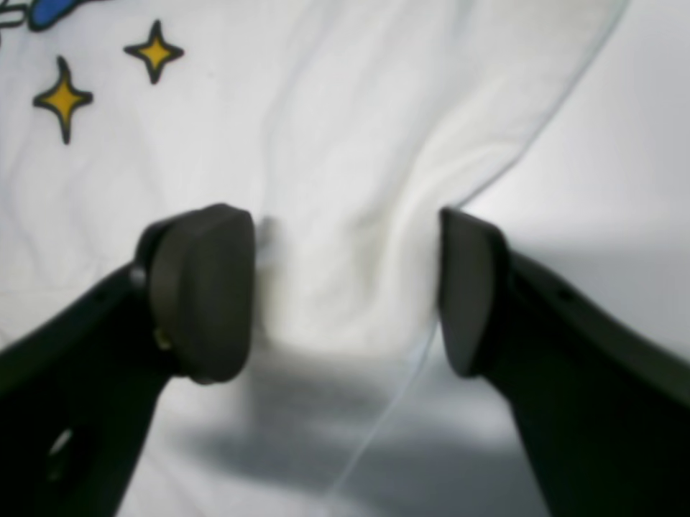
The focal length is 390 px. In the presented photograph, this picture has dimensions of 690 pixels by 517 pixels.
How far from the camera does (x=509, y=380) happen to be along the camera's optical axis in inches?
3.24

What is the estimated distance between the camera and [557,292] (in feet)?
0.243

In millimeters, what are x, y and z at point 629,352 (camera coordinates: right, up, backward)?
(42, -14, -59)

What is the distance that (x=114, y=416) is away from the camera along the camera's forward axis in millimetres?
73

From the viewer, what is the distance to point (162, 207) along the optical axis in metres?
0.146

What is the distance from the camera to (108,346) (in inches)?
2.75

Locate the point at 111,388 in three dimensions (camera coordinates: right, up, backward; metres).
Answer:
(-0.043, -0.024, -0.071)

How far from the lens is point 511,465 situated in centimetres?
12.0

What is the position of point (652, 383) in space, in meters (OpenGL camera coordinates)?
(0.041, -0.017, -0.053)

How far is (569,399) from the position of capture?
0.067 meters

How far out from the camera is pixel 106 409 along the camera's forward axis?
7.1cm

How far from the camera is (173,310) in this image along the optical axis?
0.075 metres
